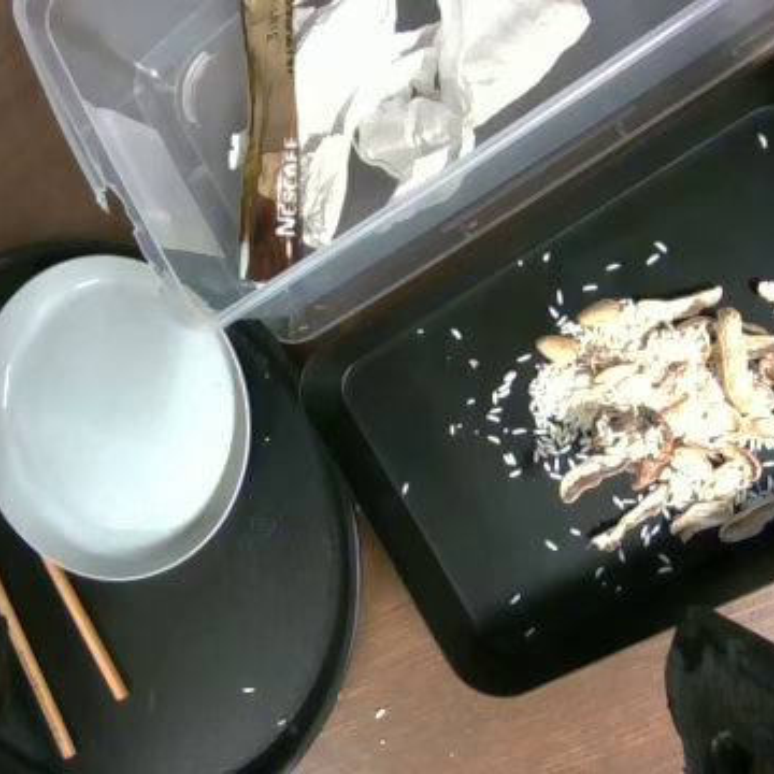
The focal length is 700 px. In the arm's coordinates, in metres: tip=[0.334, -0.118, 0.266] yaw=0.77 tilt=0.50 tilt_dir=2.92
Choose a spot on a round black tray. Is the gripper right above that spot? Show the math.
Round black tray: at (226, 633)
Where the gripper would land: (489, 445)
Gap right in the picture ≈ -0.147 m
Gap up in the picture ≈ -0.113 m
Picture right, in the arm's axes = (cos(yaw), sin(yaw)) = (cos(0.77), sin(0.77)) = (0.718, 0.696)
Picture up, in the arm's axes = (-sin(yaw), cos(yaw)) = (-0.696, 0.718)
Move = gap right × picture right + gap up × picture up = -0.147 × (0.718, 0.696) + (-0.113) × (-0.696, 0.718) = (-0.027, -0.183) m
Target = tip + move = (0.334, -0.118) + (-0.027, -0.183) = (0.307, -0.301) m
Length of the move = √((-0.027)² + (-0.183)²) = 0.185 m
Lined up (within 0.02 m)? 0.185 ≥ 0.02, so no
